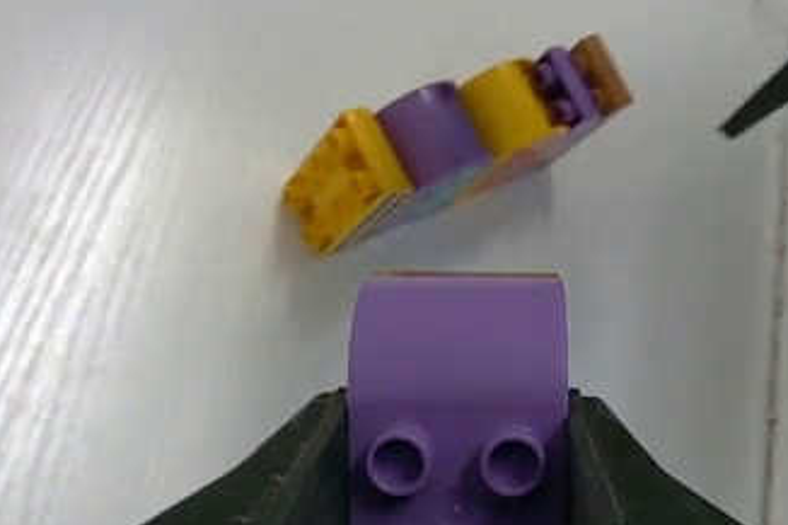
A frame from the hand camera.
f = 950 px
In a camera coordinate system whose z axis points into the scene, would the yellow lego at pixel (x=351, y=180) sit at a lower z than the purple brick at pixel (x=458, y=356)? no
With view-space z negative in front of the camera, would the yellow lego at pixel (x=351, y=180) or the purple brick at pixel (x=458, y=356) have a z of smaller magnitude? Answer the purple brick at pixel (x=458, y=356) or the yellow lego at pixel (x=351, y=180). the purple brick
